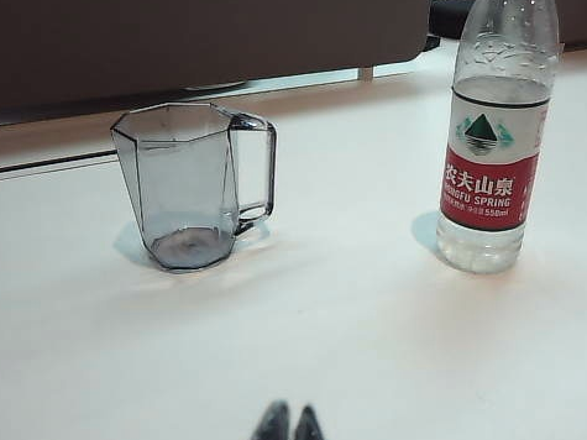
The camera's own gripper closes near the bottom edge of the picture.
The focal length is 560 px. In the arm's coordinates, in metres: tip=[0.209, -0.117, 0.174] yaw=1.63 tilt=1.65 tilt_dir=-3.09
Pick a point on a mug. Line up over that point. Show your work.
Mug: pixel (184, 189)
Going straight down, the gripper lands: below the picture
Error right in the picture ≈ -0.102 m
Error up in the picture ≈ 0.274 m
Picture right, in the arm's axes = (cos(yaw), sin(yaw)) = (cos(1.63), sin(1.63)) = (-0.059, 0.998)
Picture up, in the arm's axes = (-sin(yaw), cos(yaw)) = (-0.998, -0.059)
Move = error right · picture right + error up · picture up = -0.102 · (-0.059, 0.998) + 0.274 · (-0.998, -0.059) = (-0.267, -0.118) m
Target = tip + move = (0.209, -0.117) + (-0.267, -0.118) = (-0.058, -0.235) m
Length of the move = √((-0.267)² + (-0.118)²) = 0.292 m
Lined up before moving (within 0.02 m)? 0.292 ≥ 0.02, so no
